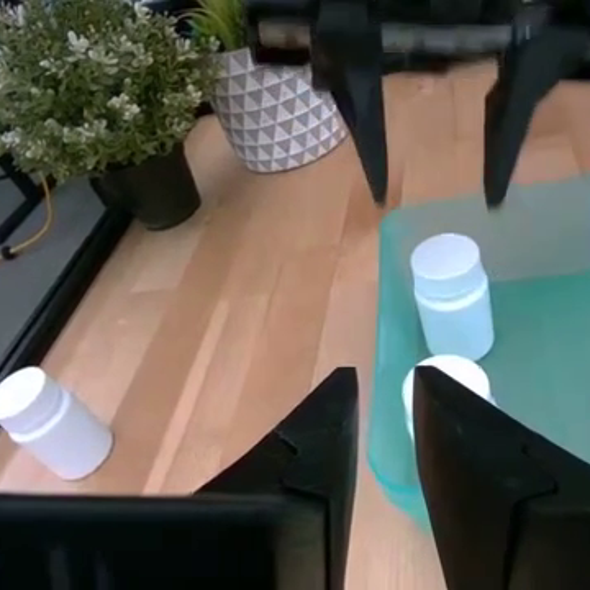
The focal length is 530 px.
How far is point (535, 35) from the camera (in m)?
0.23
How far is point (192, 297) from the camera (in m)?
0.44
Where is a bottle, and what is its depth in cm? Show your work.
Location: (451, 289)
Edge pixels: (417, 301), (488, 293)
Size in the image = √((488 − 417)² + (301 − 293)²) = 71 px
Real size ≈ 3.9 cm
Depth = focal length × real size ÷ size in the image = 530 × 3.9 ÷ 71 = 29.1 cm
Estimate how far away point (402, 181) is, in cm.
47.8
